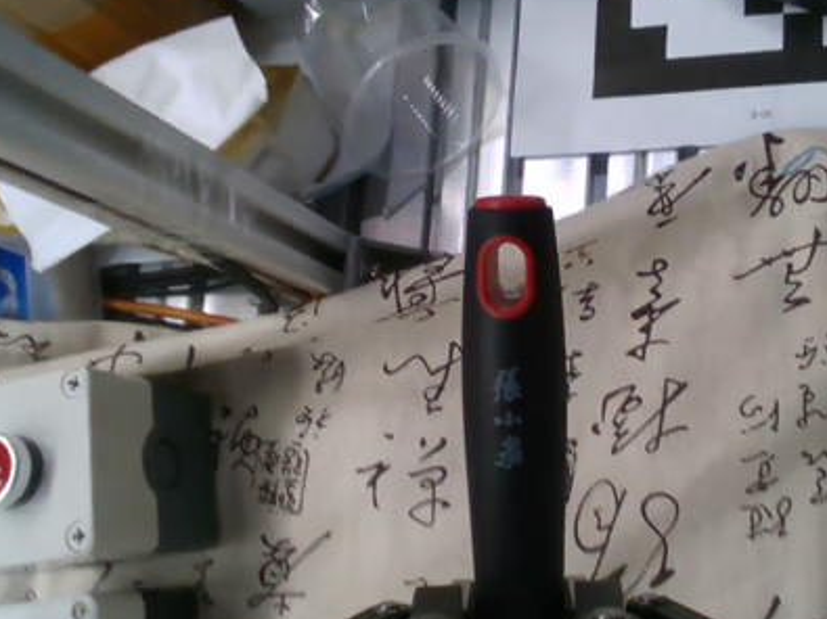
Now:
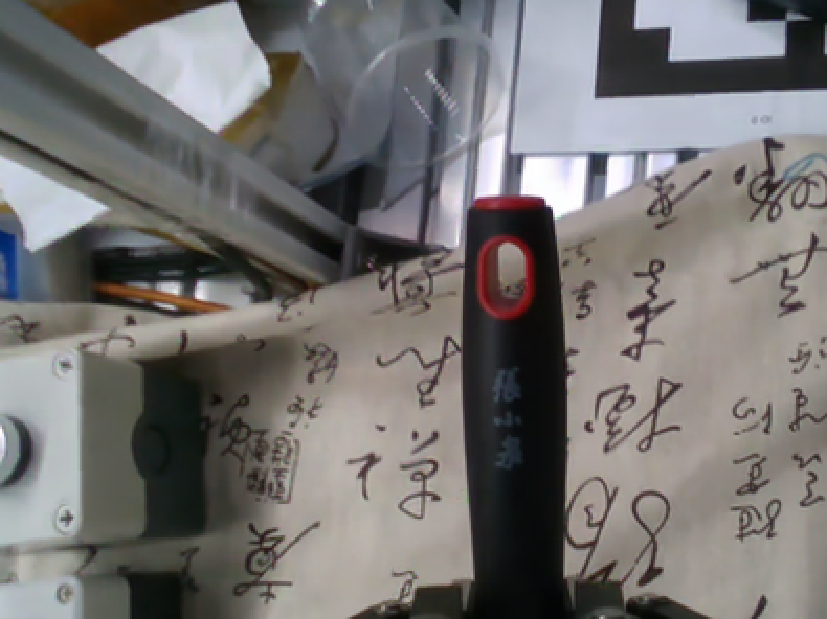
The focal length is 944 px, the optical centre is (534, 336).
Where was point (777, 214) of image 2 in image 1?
[779, 209]
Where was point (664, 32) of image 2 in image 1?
[661, 30]
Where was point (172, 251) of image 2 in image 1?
[179, 266]
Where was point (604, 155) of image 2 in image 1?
[604, 156]
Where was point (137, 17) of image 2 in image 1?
[135, 37]
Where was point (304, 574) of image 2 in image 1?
[317, 584]
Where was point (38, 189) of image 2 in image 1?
[41, 210]
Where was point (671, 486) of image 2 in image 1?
[679, 486]
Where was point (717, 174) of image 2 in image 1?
[717, 171]
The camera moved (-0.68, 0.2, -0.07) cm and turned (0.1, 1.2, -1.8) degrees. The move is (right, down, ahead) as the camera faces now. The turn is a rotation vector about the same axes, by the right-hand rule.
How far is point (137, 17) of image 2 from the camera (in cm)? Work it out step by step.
Match in image 1: (135, 37)
Lens distortion: small
With the camera's turn undone = (135, 37) rotated by (-0.1, -1.2, 1.8) degrees = (121, 23)
Shift in x = 121 - 137 = -16 px
Pixels from centre = 121 - 534 = -413 px
Depth = (focal length * move right - pixels from centre * move ahead) / shift = (944 * (-0.68) - (-413) * (-0.07)) / (-16) = (-641.92 - 28.91) / (-16) = -670.83 / (-16) = 41.9 cm
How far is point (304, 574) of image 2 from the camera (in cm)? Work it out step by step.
Match in image 1: (317, 584)
Lens distortion: small
With the camera's turn undone = (317, 584) rotated by (-0.1, -1.2, 1.8) degrees = (288, 580)
Shift in x = 288 - 304 = -16 px
Pixels from centre = 288 - 534 = -246 px
Depth = (focal length * move right - pixels from centre * move ahead) / shift = (944 * (-0.68) - (-246) * (-0.07)) / (-16) = (-641.92 - 17.22) / (-16) = -659.14 / (-16) = 41.2 cm
